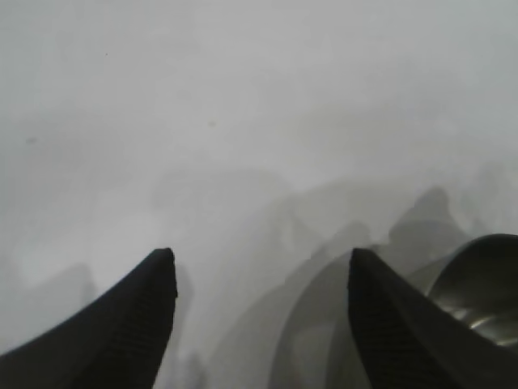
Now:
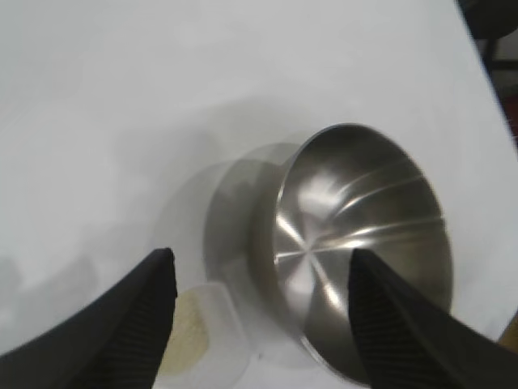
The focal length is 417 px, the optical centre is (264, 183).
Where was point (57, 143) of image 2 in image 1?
[66, 268]
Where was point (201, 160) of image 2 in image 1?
[264, 277]
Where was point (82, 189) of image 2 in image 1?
hidden
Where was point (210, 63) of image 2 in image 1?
[277, 144]
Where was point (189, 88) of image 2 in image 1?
[251, 179]
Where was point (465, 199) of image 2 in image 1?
out of view
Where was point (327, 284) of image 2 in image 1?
out of view
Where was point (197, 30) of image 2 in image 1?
[263, 104]
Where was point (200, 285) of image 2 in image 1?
out of view
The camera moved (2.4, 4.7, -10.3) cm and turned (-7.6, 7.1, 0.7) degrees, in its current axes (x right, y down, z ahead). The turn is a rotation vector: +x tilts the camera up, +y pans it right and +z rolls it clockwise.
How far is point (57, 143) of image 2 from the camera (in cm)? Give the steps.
Match in image 1: (66, 268)
Lens distortion: small
Without the rotation = (66, 268) rotated by (7.6, -7.1, -0.7) degrees = (4, 218)
Shift in y = 218 - 143 = 75 px
Pixels from centre = 218 - 183 = 35 px
Depth = (focal length * move down - pixels from centre * move ahead) / shift = (417 * 4.7 - 35 * (-10.3)) / 75 = (1959.9 - (-360.5)) / 75 = 2320.4 / 75 = 30.9 cm
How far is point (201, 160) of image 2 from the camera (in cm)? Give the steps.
Match in image 1: (264, 277)
Lens distortion: small
Without the rotation = (264, 277) rotated by (7.6, -7.1, -0.7) degrees = (213, 221)
Shift in y = 221 - 160 = 61 px
Pixels from centre = 221 - 183 = 38 px
Depth = (focal length * move down - pixels from centre * move ahead) / shift = (417 * 4.7 - 38 * (-10.3)) / 61 = (1959.9 - (-391.4)) / 61 = 2351.3 / 61 = 38.5 cm
